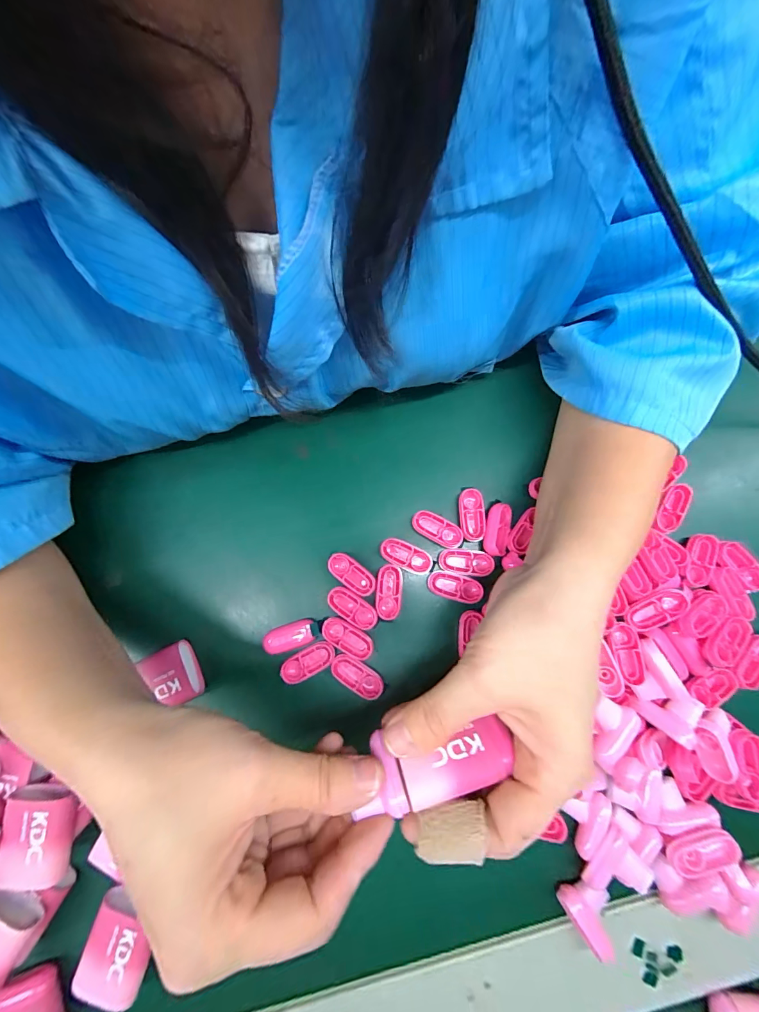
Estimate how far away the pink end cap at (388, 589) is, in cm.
23.8
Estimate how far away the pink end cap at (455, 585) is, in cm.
23.7
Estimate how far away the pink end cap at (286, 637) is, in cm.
23.1
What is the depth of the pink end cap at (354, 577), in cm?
23.8
